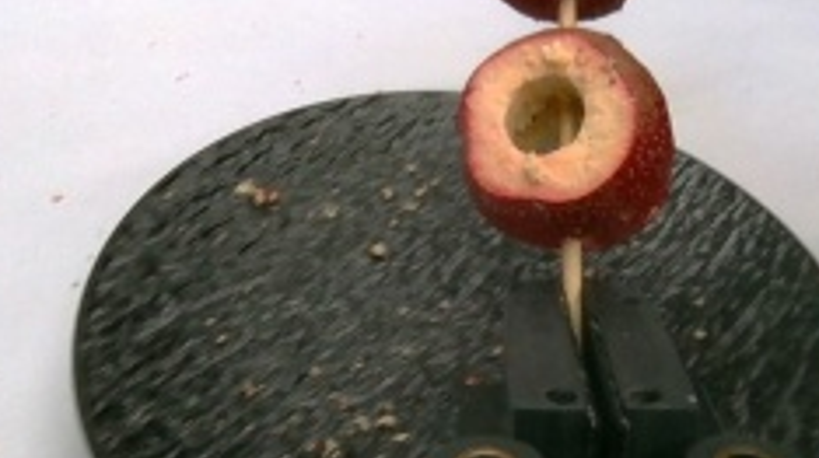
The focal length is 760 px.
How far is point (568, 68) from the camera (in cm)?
9.4
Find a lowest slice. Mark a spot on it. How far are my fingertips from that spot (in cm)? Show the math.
Where the fingertips would meet: pixel (563, 344), depth ≈ 11.2 cm
Lowest slice: pixel (561, 138), depth ≈ 10.2 cm
Forward = object depth - fingertip depth = 10.2 - 11.2 = -1.0 cm
Right of the fingertips ≈ -0.1 cm
Down from the fingertips ≈ -2.8 cm
Straight-line distance = √(forward² + right² + down²) = √((-1.0)² + (-0.1)² + (-2.8)²) = 3.0 cm
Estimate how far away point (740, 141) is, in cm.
33.1
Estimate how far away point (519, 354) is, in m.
0.089
